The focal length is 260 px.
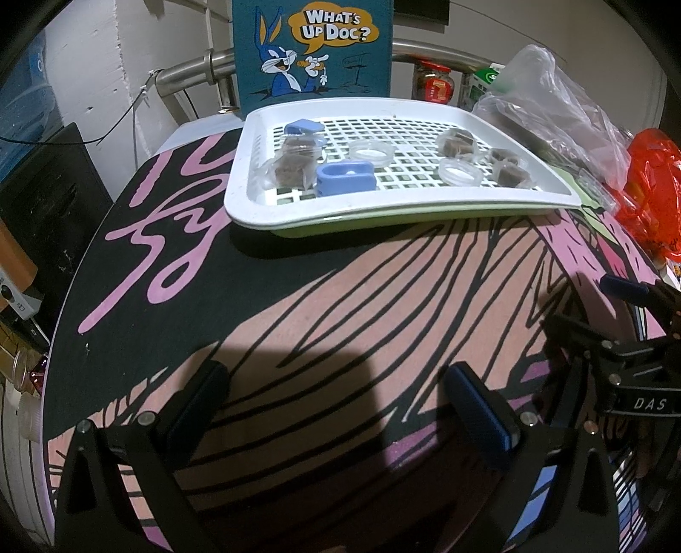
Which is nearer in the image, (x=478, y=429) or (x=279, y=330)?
(x=478, y=429)

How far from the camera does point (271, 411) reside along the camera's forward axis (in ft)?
0.338

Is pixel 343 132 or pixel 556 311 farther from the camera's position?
pixel 343 132

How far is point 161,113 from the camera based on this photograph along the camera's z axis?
33.7cm

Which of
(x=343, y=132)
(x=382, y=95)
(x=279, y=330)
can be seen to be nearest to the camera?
(x=279, y=330)

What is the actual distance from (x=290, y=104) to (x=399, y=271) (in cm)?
27.5

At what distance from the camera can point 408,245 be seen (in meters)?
0.163

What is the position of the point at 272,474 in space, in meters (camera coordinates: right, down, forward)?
(-0.027, 0.077, 0.086)

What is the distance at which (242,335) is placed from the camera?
125mm

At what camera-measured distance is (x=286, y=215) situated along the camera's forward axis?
125 mm

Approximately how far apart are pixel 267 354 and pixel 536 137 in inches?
18.92

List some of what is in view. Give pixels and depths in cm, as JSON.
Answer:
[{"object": "shared tray", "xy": [297, 221], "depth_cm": 12.6}]

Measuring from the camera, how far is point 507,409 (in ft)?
0.216

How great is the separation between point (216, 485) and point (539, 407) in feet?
0.527

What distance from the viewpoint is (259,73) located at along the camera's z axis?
0.981 feet

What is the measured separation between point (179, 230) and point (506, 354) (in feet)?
0.778

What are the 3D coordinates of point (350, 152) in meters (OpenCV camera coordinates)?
(0.011, -0.119, 0.210)

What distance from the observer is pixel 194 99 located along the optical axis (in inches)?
17.90
